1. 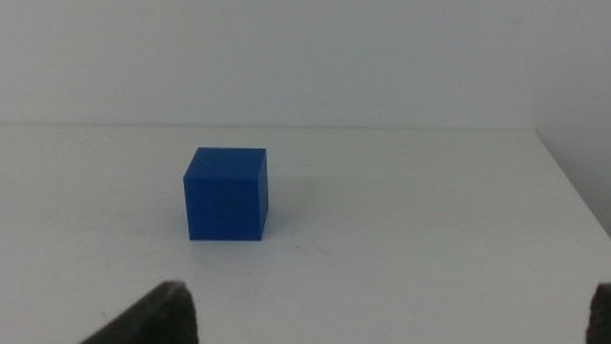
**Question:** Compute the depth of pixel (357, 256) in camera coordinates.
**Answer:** 455 mm

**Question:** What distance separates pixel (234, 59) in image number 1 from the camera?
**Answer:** 644 mm

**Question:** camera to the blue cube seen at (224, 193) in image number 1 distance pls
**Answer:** 453 mm

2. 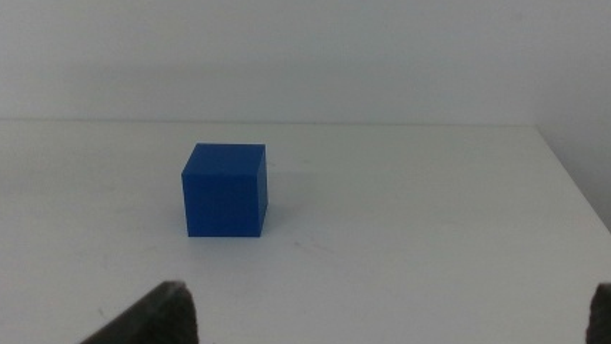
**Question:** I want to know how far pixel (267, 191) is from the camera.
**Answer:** 538 mm

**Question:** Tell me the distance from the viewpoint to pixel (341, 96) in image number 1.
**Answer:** 656 mm

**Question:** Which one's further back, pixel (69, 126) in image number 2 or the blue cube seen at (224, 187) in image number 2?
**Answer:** pixel (69, 126) in image number 2

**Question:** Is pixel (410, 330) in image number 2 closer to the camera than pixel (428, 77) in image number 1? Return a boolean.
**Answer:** true

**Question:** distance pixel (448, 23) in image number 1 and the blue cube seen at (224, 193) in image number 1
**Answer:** 299 mm

